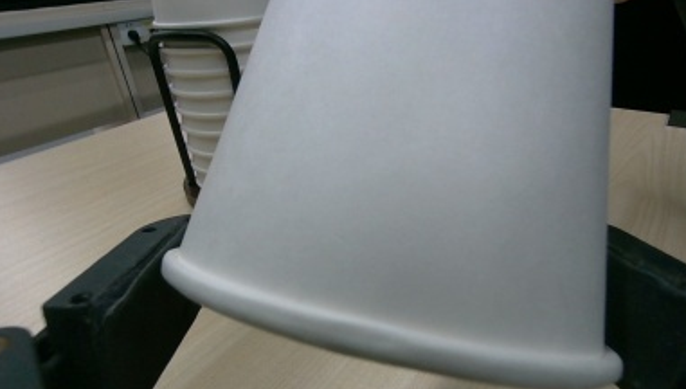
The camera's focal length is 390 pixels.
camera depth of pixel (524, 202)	0.06 m
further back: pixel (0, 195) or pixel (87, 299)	pixel (0, 195)
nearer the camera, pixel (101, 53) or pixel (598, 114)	pixel (598, 114)
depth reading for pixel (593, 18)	0.07 m
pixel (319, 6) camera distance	0.07 m
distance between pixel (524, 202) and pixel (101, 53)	1.81 m
